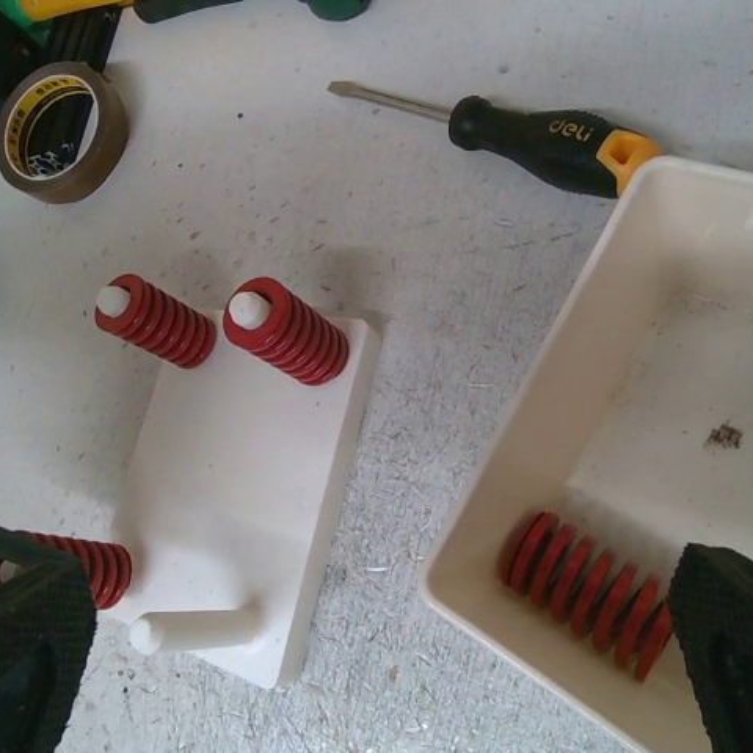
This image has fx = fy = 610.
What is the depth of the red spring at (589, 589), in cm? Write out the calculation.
Physical size ≈ 2.6 cm
Opposite edges: (569, 620), (614, 553)
Size in the image = √((614 - 569)² + (620 - 553)²) = 81 px
Distance = focal length · physical size / size in the image = 610 · 2.6 / 81 = 19.6 cm
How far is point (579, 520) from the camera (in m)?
0.217
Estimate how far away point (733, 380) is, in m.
0.209
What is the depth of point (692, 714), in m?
0.180
